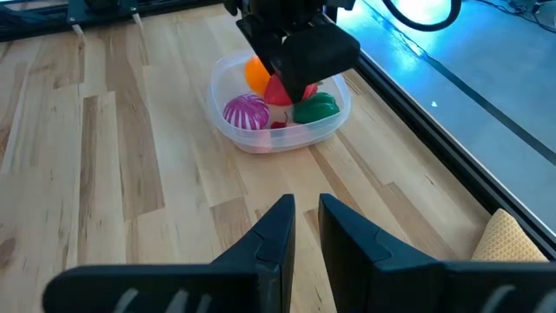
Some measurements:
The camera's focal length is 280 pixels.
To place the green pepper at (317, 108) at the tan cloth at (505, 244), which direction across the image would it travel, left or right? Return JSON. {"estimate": "right"}
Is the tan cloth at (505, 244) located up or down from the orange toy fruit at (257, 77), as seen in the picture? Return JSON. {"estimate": "down"}
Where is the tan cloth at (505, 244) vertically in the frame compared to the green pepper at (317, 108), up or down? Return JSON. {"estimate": "down"}
